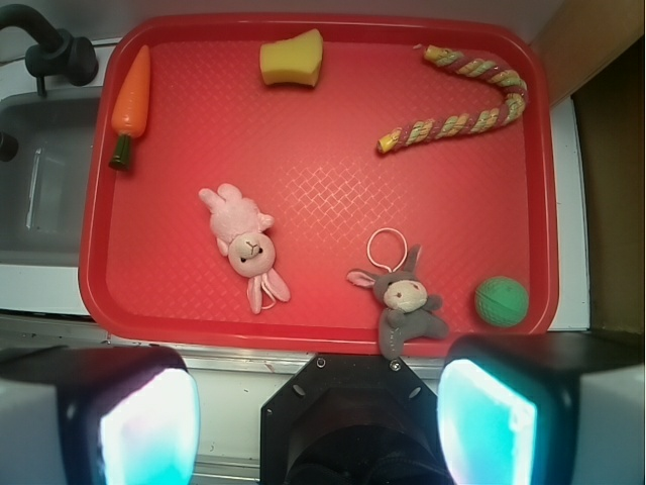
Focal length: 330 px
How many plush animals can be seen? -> Two
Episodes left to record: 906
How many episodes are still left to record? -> 906 episodes
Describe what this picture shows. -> A red tray beside a small sink holds a toy carrot, a yellow sponge-like block, a twisted rope, a pink plush bunny, a grey plush donkey and a green ball, with parts of a gripper at the bottom edge.
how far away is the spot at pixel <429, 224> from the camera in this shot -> 0.289 m.
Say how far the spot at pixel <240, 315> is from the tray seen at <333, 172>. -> 0.150 m.
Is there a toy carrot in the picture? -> Yes, there is an orange toy carrot with a green top.
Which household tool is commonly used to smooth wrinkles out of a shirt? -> An iron
